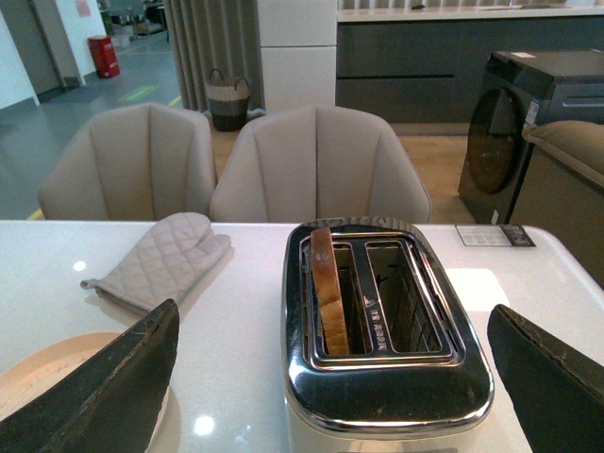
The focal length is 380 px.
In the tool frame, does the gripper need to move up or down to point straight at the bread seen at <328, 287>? down
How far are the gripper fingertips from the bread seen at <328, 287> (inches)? 7.7 in
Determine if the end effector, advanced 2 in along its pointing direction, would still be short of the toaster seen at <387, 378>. yes
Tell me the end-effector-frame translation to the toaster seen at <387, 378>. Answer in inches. 2.0 in to the right, 5.9 in down, 3.9 in forward
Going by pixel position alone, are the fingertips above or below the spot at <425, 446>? above
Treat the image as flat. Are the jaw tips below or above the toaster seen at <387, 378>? above
